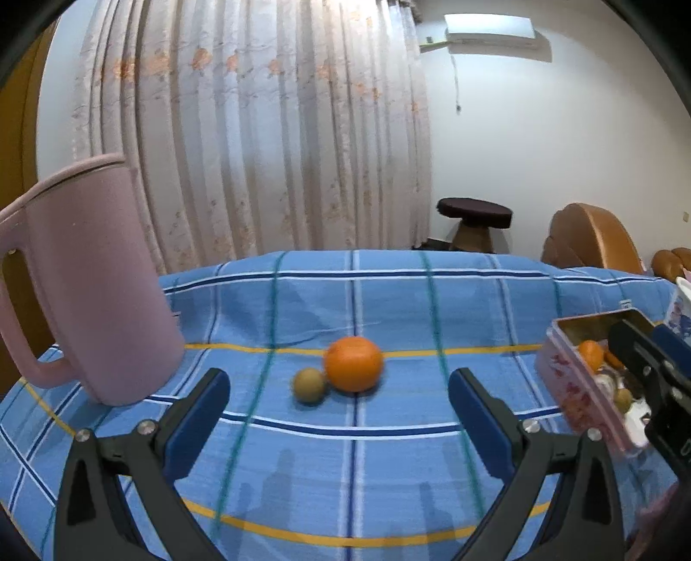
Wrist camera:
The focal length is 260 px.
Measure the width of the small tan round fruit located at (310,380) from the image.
2.6 centimetres
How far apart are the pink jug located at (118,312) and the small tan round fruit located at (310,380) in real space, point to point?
17.1 centimetres
